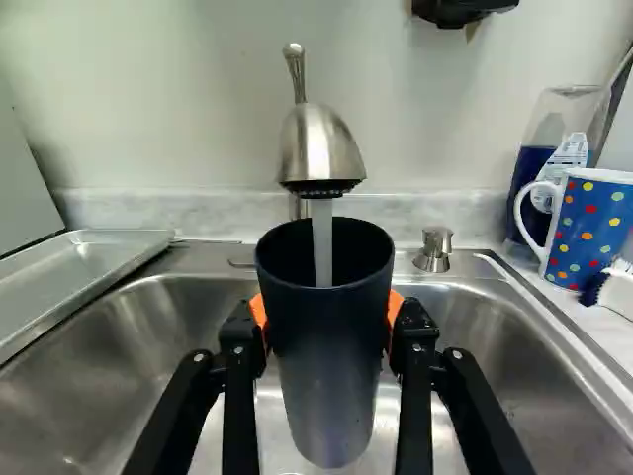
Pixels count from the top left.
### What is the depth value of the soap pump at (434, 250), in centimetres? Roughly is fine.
35

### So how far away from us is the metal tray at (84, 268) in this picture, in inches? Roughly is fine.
15

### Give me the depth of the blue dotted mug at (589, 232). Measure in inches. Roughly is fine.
11

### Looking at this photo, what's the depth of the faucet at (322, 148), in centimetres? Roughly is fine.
12

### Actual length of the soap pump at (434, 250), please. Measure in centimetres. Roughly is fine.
7

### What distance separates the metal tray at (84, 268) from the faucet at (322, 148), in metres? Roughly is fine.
0.48

